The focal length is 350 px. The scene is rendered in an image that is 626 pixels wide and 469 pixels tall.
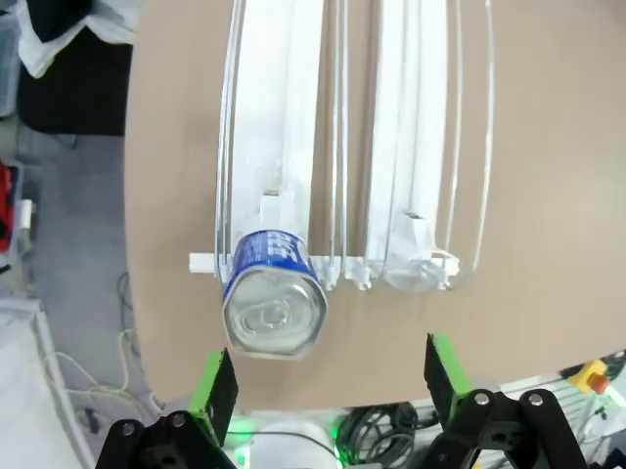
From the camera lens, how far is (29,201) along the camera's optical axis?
0.96 meters

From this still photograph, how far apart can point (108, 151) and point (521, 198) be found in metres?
1.25

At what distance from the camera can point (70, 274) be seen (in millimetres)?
1137

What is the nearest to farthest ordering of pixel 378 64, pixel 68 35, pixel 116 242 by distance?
pixel 378 64, pixel 68 35, pixel 116 242

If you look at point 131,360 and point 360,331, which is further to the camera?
point 131,360

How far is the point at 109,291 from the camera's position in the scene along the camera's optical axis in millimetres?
1178

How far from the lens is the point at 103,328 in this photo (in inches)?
47.40

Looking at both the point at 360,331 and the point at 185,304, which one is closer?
the point at 185,304

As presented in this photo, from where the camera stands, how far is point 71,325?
118.1cm

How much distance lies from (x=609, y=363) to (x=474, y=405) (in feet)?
2.81

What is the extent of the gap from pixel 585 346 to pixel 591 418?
47.0cm

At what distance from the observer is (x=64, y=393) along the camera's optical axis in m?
1.23

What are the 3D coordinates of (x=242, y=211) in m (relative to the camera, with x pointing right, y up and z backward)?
(-0.064, 0.034, -0.284)

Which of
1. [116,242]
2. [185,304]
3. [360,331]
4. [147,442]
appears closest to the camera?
[147,442]

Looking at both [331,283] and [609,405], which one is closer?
[331,283]

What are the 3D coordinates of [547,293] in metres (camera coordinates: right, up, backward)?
(0.273, -0.049, -0.364)

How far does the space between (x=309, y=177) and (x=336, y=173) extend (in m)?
0.02

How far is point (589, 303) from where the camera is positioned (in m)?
0.38

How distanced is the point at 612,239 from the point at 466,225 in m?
0.26

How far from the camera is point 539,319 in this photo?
373 millimetres

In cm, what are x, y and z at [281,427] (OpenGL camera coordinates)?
(-6.0, -27.0, -50.1)

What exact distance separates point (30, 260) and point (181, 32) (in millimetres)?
1374

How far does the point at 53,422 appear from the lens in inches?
45.97
